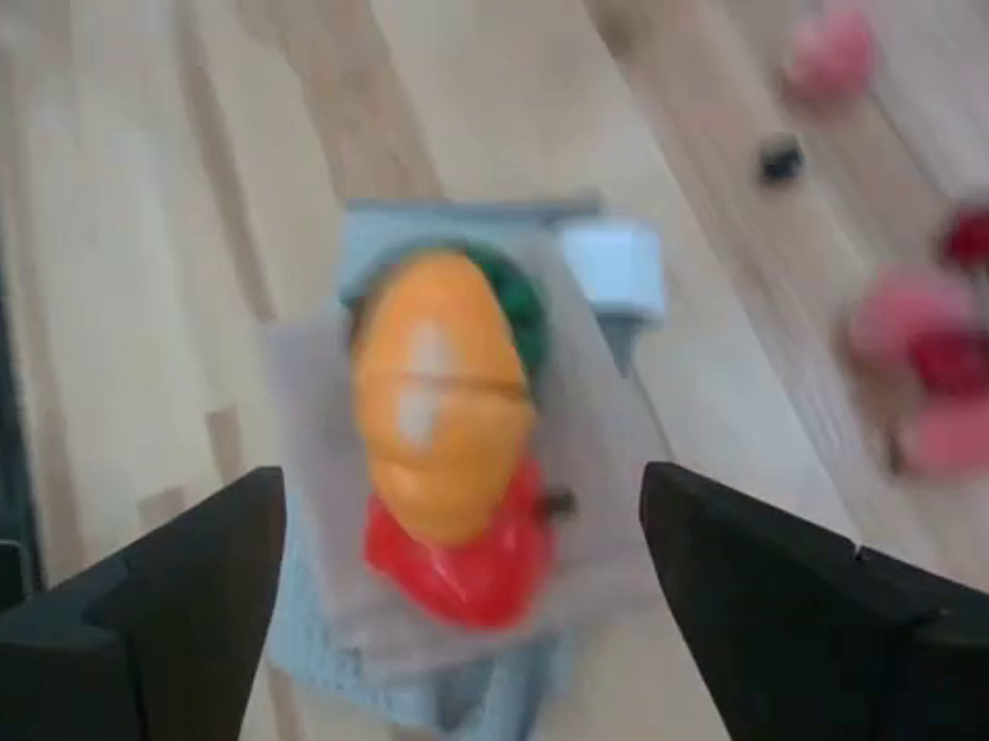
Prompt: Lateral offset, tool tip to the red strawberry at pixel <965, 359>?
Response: right by 15.8 centimeters

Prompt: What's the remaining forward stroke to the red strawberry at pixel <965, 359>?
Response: 9.2 centimeters

